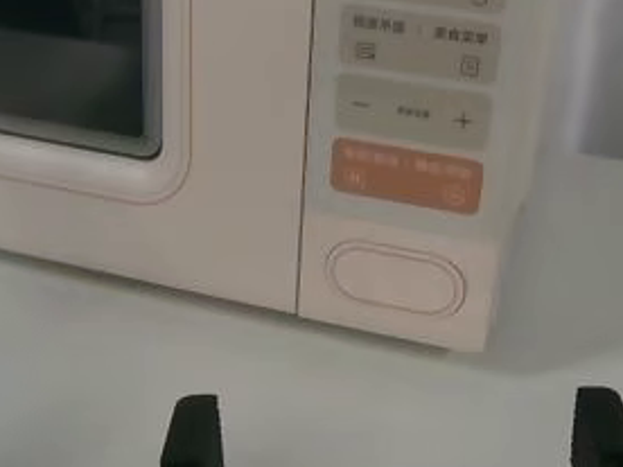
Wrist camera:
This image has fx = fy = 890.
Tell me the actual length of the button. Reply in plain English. I'd guess 5.7 centimetres.
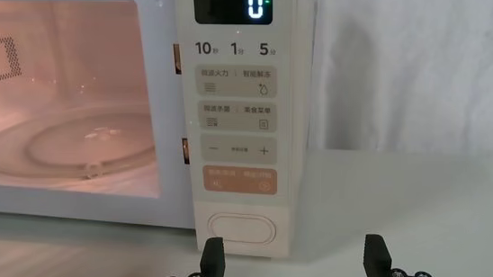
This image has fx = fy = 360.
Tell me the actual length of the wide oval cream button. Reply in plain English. I'd guess 5.7 centimetres.
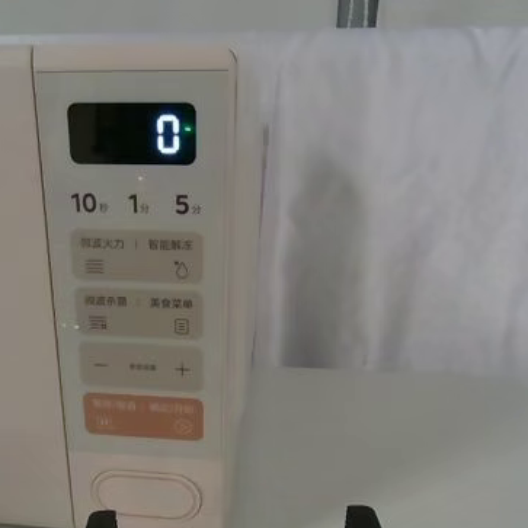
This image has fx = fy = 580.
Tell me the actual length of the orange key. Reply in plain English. I'd guess 5.8 centimetres.
